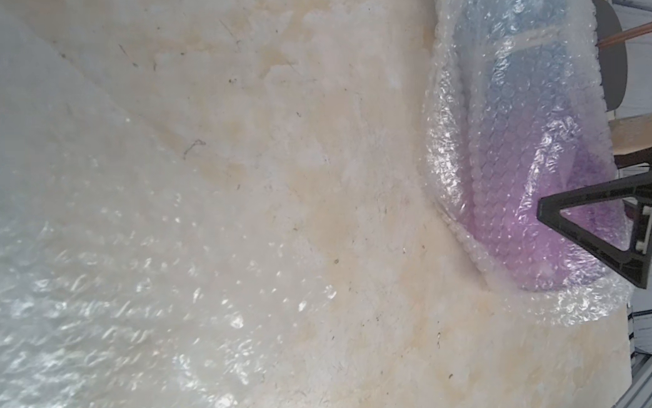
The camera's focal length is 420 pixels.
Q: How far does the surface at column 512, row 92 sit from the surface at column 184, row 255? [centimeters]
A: It's about 22.9 centimeters.
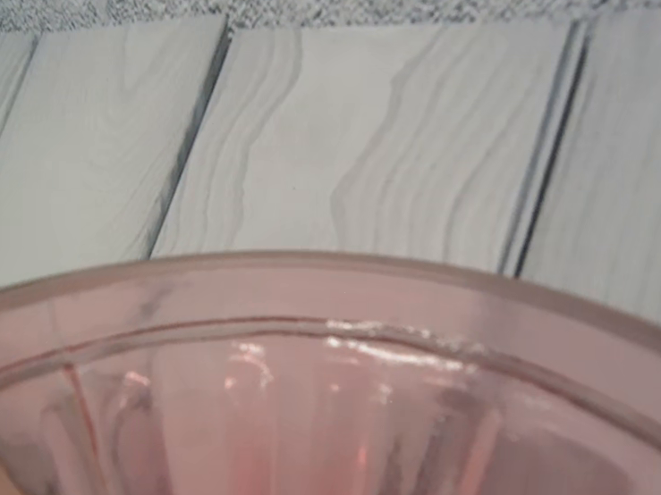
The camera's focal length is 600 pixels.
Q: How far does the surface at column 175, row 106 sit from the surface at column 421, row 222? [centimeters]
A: It's about 12.6 centimeters.
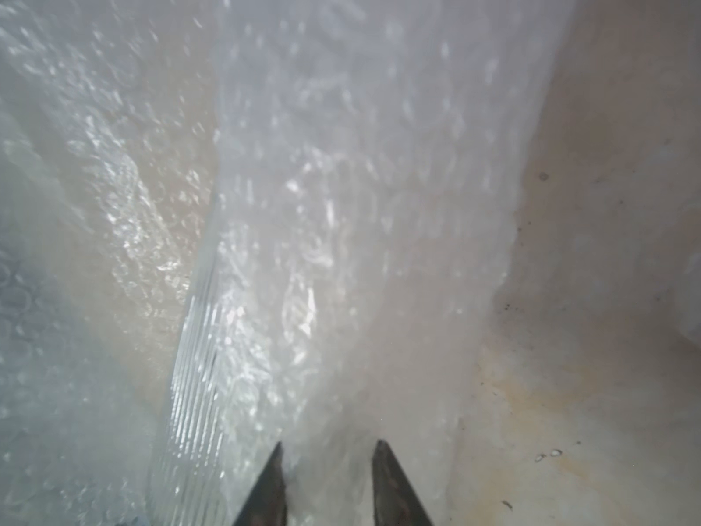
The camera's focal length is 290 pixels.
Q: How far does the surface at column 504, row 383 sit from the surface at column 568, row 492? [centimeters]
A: It's about 5.4 centimeters.
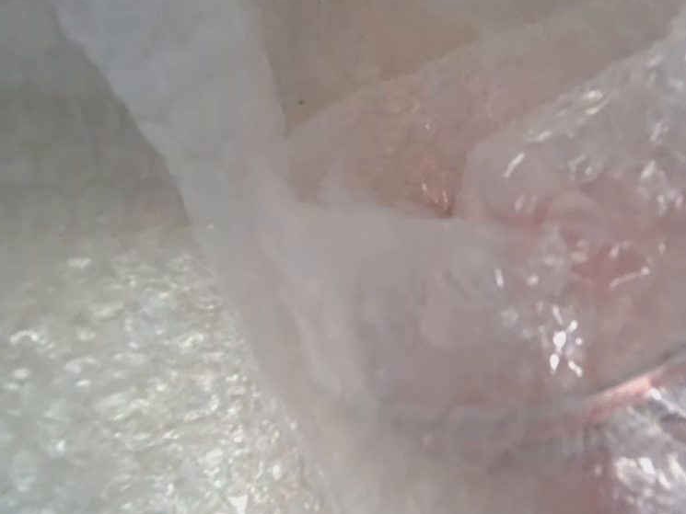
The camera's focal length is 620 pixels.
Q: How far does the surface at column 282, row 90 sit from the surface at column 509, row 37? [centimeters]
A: It's about 6.5 centimeters.
